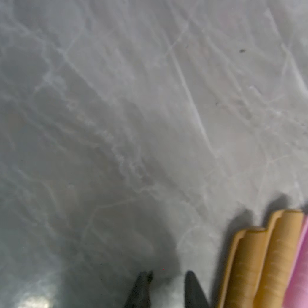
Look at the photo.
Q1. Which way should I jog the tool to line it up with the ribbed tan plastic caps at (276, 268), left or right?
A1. Right.

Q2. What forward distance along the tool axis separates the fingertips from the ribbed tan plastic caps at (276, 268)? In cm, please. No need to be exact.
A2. 1 centimeter.

